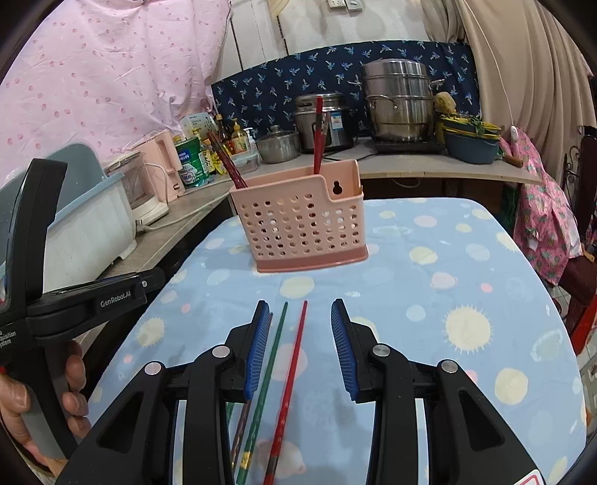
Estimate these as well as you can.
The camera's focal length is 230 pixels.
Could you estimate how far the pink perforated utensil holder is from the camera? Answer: 0.332 m
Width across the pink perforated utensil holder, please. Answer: 0.181 m
